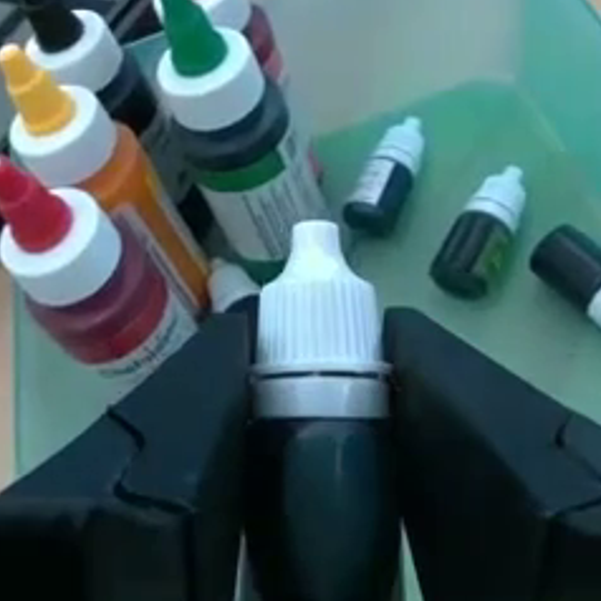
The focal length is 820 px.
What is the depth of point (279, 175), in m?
0.239
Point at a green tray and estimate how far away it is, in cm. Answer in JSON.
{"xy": [448, 29], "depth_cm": 30.3}
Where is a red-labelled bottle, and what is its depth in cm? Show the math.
Position in the image: (99, 301)
Edges: (29, 307), (113, 223)
Span in the image = sqrt((113 - 29)**2 + (307 - 223)**2) = 119 px
Real span ~ 2.9 cm
Depth = focal length * real span / span in the image = 820 * 2.9 / 119 = 20.0 cm
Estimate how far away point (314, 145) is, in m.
0.321
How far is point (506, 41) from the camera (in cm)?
29.8
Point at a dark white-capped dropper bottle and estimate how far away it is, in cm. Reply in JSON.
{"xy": [324, 597], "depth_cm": 8.5}
